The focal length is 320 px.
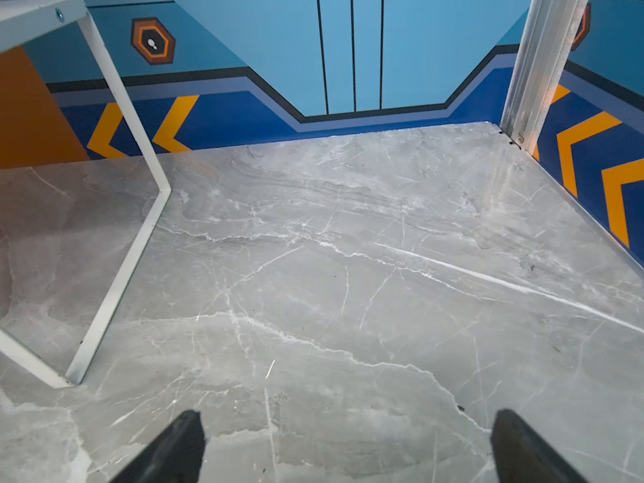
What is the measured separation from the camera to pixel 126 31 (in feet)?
1.226

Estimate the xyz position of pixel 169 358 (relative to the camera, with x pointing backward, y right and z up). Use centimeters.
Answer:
(-22.3, -9.9, -7.2)

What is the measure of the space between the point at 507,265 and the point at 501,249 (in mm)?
17

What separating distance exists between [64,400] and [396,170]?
1.056ft

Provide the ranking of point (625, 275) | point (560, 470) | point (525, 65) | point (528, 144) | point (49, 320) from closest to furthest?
point (560, 470)
point (625, 275)
point (49, 320)
point (525, 65)
point (528, 144)

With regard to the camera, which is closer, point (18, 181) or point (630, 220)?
point (630, 220)

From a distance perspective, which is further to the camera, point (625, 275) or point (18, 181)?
point (18, 181)

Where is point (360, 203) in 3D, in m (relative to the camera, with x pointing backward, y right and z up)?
(-0.319, 0.039, 0.035)

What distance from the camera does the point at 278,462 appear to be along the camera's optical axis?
0.172 meters

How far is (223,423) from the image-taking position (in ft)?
0.621

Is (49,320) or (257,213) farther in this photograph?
(257,213)

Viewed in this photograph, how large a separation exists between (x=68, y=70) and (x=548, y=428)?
54.5cm

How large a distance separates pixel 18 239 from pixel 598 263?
1.670ft

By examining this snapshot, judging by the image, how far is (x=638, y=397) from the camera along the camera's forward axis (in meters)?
0.168

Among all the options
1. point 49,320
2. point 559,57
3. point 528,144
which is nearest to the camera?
point 49,320

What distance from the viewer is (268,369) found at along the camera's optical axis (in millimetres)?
208

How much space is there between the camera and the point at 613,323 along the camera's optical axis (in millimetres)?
200

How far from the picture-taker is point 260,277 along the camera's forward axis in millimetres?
264

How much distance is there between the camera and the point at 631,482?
0.471 feet

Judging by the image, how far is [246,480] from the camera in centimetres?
16.8

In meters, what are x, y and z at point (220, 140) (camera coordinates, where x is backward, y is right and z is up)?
(-0.454, -0.135, 0.129)

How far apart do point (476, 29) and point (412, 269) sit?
31.5 centimetres

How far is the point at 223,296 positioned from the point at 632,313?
0.294 m
